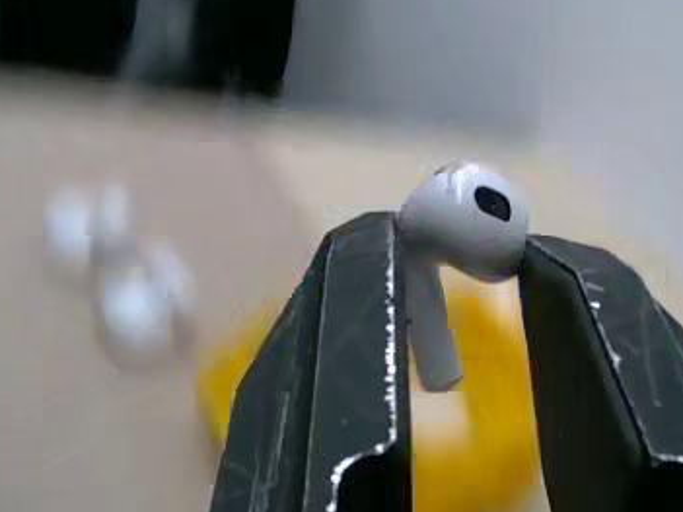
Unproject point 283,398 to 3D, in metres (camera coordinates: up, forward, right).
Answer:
(-0.011, 0.064, -0.005)

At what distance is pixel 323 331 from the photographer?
0.222 feet

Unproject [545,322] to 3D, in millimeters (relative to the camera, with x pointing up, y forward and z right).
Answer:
(-7, 82, 22)

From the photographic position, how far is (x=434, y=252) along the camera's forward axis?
9.5 centimetres

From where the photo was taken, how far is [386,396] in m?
0.061

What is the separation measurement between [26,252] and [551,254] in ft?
1.359

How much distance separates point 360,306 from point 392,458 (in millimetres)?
16

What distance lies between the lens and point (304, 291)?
76 mm

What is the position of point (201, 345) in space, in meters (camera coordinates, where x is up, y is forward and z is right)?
(-0.048, 0.428, -0.075)

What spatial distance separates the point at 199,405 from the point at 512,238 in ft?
1.071

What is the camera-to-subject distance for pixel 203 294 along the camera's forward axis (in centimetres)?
45.9

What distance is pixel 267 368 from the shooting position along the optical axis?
6.6 centimetres

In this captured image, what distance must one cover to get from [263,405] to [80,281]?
0.401 meters

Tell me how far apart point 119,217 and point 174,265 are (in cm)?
5.3

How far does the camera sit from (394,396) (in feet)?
0.201

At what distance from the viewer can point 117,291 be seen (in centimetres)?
44.3

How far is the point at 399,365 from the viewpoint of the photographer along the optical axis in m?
0.064
